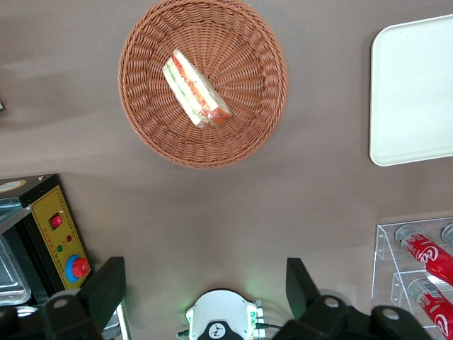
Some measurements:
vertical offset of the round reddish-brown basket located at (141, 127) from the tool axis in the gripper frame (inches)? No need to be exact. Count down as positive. -3
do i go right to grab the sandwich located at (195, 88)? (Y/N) N.
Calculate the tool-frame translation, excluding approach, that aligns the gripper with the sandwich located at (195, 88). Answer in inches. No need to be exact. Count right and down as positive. (-2, -5)
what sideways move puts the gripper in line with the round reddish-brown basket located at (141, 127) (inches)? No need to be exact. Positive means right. -6
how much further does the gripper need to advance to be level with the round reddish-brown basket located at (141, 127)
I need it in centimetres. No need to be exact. 36
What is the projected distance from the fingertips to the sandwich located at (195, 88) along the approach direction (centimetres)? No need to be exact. 30
